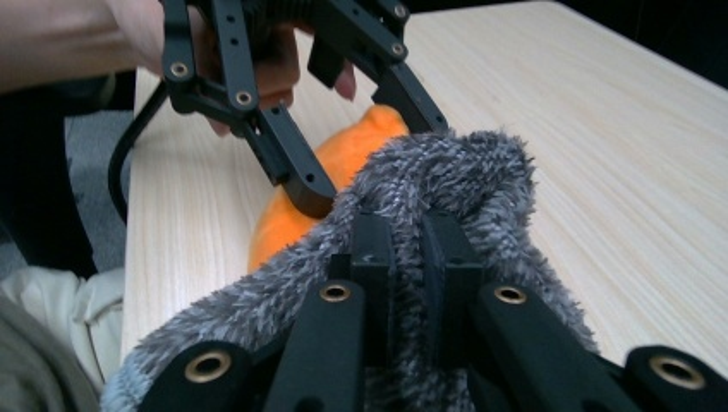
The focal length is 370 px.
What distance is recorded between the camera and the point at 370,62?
0.16 meters

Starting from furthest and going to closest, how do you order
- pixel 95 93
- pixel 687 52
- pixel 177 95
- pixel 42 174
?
pixel 687 52
pixel 42 174
pixel 95 93
pixel 177 95

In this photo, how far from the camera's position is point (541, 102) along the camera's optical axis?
385 millimetres

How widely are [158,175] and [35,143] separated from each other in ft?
0.48

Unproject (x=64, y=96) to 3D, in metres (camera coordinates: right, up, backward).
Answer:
(-0.242, 0.088, -0.300)

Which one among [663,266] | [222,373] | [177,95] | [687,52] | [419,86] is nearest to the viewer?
[222,373]

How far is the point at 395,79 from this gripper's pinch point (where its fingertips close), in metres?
0.07

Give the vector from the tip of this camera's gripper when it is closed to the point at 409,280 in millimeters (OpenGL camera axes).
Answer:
(1, -10, 28)

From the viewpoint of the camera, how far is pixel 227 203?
272 millimetres

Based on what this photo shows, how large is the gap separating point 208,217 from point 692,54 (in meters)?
1.57

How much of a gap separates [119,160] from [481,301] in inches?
13.14

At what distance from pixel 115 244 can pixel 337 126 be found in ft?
3.31

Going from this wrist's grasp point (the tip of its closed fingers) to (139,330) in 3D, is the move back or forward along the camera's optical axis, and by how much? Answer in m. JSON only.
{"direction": "forward", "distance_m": 0.093}

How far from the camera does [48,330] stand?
27.6cm

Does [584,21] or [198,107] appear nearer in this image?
[198,107]

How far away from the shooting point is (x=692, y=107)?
0.39 metres

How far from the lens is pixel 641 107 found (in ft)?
1.26

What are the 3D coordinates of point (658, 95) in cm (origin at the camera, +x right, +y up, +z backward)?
(32.1, 12.0, -40.4)

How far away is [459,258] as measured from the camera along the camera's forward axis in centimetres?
7.0

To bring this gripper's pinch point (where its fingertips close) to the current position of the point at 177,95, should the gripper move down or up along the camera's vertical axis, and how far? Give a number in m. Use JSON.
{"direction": "up", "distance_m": 0.044}

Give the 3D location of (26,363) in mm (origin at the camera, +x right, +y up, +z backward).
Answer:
(-227, -106, -250)

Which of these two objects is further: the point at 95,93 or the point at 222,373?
the point at 95,93

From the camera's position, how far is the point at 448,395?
7.8 cm

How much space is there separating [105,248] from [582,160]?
46.73 inches

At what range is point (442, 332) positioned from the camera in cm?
7.2

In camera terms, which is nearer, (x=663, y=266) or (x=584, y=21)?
(x=663, y=266)

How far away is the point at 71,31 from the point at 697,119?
541 millimetres
